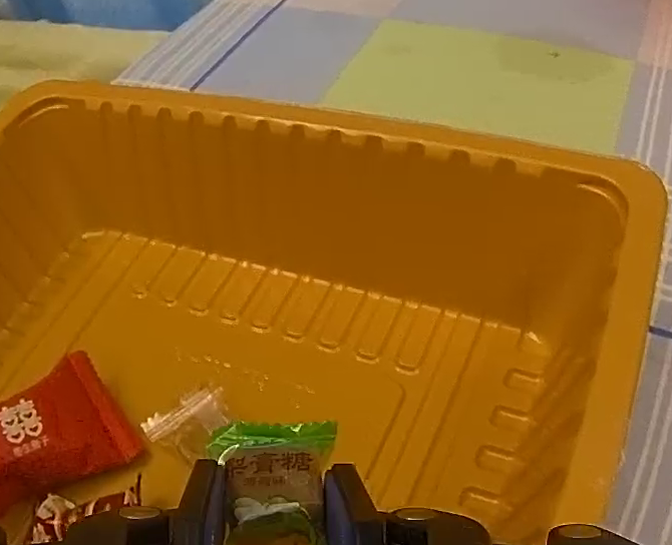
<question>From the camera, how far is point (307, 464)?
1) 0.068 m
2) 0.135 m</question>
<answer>2) 0.135 m</answer>
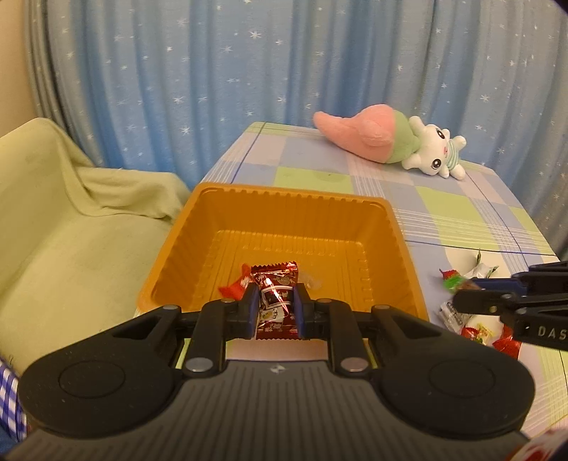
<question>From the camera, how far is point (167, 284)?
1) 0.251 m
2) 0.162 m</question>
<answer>1) 0.251 m</answer>
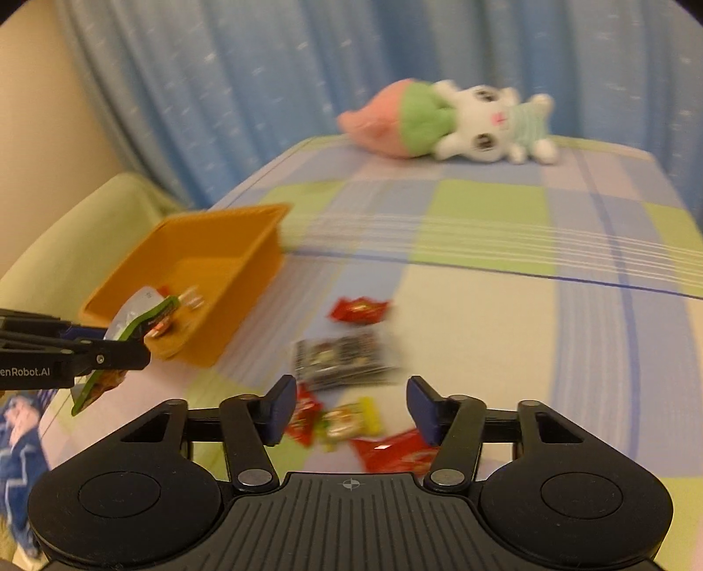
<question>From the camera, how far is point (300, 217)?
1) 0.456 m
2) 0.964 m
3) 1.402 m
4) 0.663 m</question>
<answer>1) 0.456 m</answer>
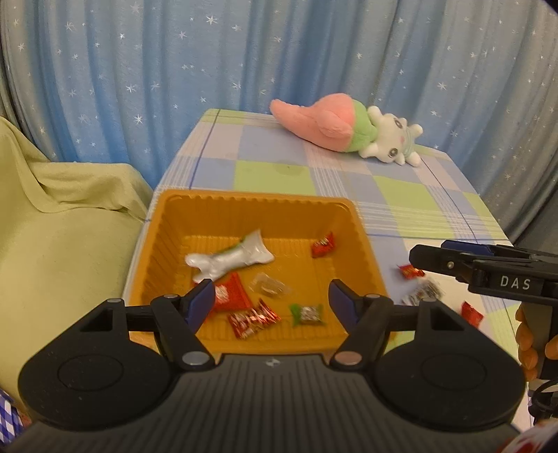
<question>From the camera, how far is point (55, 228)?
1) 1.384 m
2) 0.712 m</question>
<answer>2) 0.712 m</answer>
